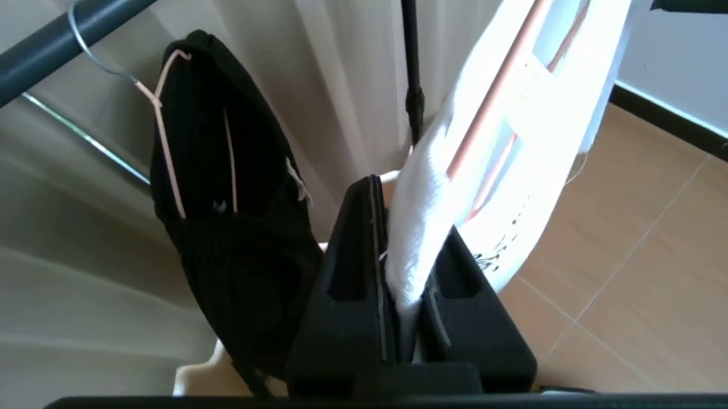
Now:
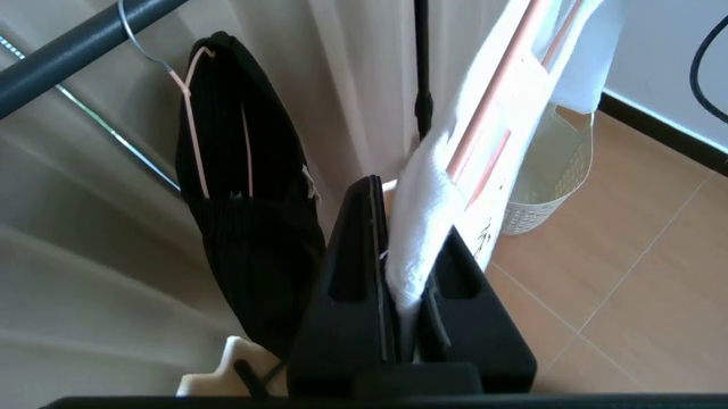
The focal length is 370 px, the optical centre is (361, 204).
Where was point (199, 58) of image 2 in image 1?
[172, 63]
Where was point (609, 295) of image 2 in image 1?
[606, 283]
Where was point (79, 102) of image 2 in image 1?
[50, 110]
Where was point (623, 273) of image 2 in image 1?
[621, 260]
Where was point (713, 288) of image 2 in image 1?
[710, 273]
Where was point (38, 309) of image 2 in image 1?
[24, 322]
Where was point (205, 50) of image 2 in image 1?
[179, 53]
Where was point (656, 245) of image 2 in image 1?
[653, 232]
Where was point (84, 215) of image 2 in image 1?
[66, 225]
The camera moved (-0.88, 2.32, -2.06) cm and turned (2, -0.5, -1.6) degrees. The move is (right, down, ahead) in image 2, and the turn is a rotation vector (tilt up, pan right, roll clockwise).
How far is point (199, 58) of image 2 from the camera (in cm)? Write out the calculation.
In image 1: (172, 63)
Lens distortion: small
Corrected for the turn = (172, 63) rotated by (-2, 0.5, 1.6) degrees = (182, 73)
Shift in x = 182 - 199 = -17 px
Pixels from centre = 182 - 361 = -179 px
Depth = (focal length * move right - pixels from centre * move ahead) / shift = (370 * (-0.88) - (-179) * (-2.06)) / (-17) = (-325.6 - 368.74) / (-17) = -694.34 / (-17) = 40.8 cm
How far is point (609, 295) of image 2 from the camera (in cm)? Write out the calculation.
In image 1: (606, 283)
Lens distortion: small
Corrected for the turn = (606, 283) rotated by (-2, 0.5, 1.6) degrees = (610, 304)
Shift in y = 304 - 295 = 9 px, too small to triangulate
Depth: about 120.4 cm
